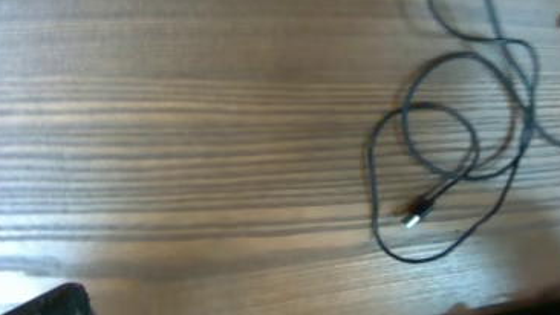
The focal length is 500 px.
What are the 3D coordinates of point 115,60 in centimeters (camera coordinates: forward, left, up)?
(32.0, 10.1, 6.1)

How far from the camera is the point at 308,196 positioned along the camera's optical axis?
1.239 feet

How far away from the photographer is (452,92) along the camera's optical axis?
375mm

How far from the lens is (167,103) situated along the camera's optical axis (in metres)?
0.334

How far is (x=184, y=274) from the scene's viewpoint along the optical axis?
377mm

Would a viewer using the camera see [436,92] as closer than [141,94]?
No

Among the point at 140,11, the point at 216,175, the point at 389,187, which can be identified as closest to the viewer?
the point at 140,11

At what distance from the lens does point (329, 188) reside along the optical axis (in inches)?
14.93

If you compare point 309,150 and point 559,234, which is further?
point 559,234

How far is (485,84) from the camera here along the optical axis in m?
0.380

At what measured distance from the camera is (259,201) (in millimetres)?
370

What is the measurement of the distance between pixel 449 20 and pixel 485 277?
239 mm

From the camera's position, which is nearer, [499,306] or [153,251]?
[153,251]

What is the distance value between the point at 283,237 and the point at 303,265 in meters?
0.031

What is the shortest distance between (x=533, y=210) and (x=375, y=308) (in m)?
0.168

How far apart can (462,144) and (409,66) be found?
0.084 meters

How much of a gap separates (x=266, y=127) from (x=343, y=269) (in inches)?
5.45

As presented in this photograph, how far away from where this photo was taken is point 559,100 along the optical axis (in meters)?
0.399

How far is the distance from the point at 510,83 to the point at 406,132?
99 mm

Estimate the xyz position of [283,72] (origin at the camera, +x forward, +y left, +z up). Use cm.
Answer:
(34.4, -0.3, 5.9)

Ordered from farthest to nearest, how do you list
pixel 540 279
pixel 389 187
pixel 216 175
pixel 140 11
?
pixel 540 279, pixel 389 187, pixel 216 175, pixel 140 11

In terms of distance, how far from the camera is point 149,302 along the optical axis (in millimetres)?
378

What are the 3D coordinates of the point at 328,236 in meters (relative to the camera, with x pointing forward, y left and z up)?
(0.392, -0.039, -0.062)
